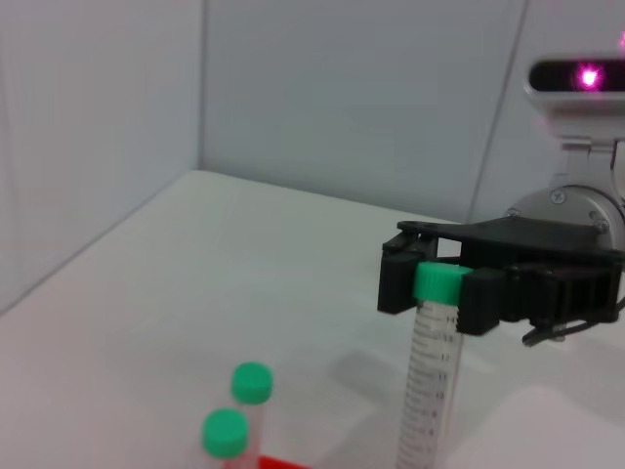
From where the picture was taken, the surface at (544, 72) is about 31 cm away.
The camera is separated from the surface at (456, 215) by 79 cm.
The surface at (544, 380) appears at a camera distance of 51 cm.
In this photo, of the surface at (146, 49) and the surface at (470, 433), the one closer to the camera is the surface at (470, 433).
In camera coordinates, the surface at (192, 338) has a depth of 49 cm.
